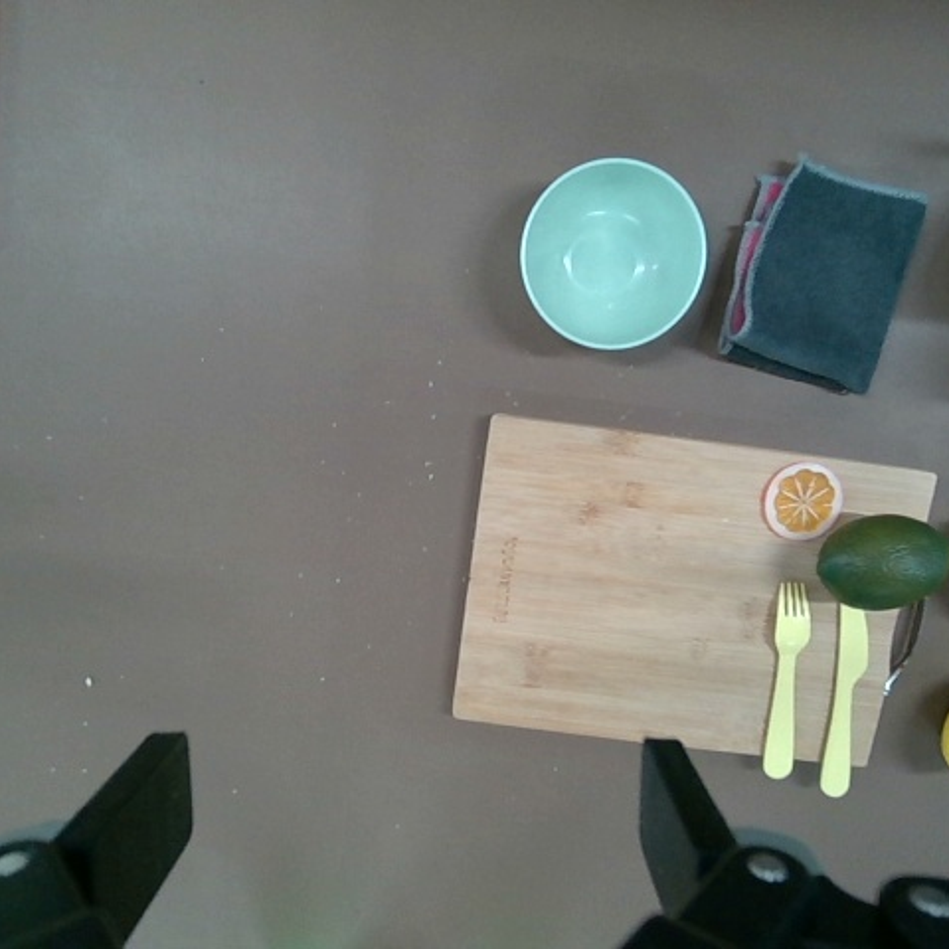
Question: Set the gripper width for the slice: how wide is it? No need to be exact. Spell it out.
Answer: Two inches

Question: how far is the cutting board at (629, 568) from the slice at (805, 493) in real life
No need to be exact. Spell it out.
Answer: Five inches

